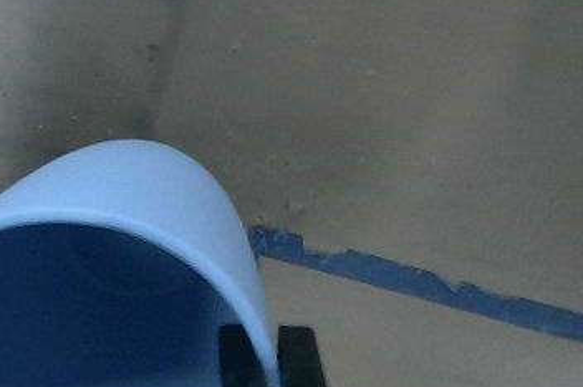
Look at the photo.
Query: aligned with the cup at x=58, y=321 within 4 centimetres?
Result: nope
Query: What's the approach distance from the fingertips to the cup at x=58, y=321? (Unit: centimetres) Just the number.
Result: 6.1
